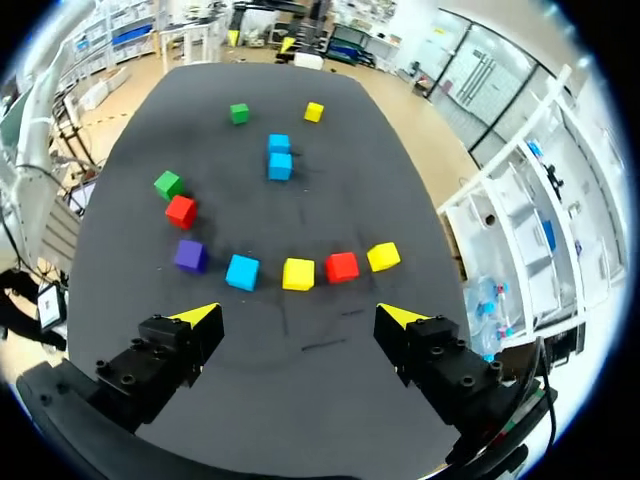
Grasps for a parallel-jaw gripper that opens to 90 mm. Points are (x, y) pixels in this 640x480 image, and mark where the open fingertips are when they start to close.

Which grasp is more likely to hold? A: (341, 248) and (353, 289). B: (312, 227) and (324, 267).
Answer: A

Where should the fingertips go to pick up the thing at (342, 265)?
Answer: [[310, 254], [364, 286]]

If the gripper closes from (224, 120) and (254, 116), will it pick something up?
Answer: Yes

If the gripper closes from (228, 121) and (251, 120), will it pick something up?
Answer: Yes

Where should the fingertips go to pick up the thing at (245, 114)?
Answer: [[226, 119], [251, 115]]

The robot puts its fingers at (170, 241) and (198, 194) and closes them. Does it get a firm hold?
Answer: Yes

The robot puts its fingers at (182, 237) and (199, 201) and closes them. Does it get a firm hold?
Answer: Yes

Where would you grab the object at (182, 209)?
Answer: [[164, 212], [204, 222]]

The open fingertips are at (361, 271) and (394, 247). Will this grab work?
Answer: Yes

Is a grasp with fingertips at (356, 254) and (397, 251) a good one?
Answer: Yes

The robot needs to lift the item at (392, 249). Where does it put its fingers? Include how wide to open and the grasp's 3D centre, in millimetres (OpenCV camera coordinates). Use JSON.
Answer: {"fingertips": [[363, 267], [398, 264]], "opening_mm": 63, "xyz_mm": [111, 49, 291]}

